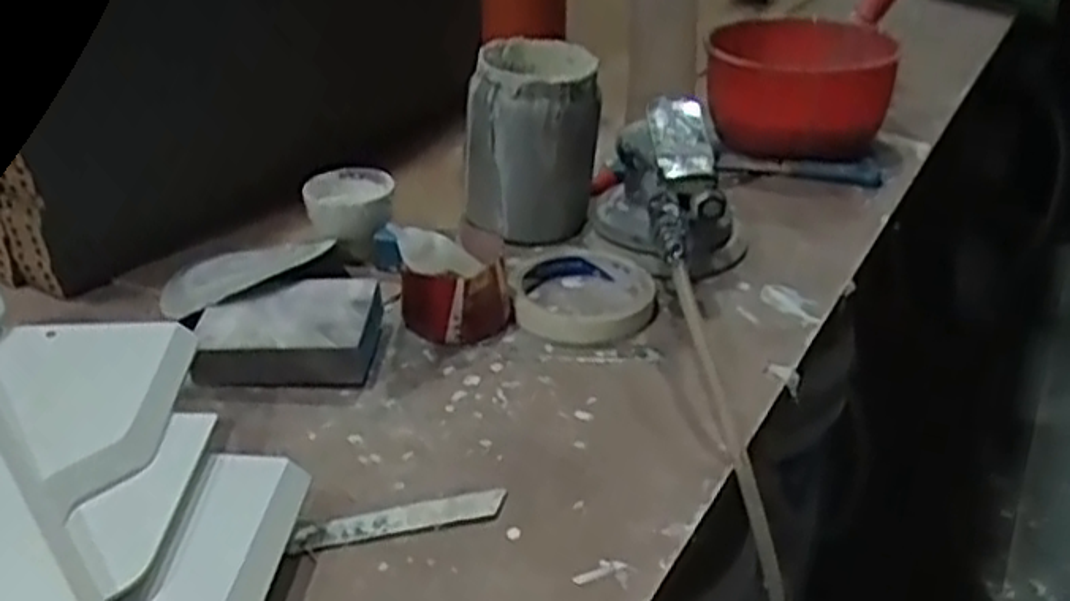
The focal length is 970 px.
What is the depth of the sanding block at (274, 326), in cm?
56.2
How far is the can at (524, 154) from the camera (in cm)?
69.2
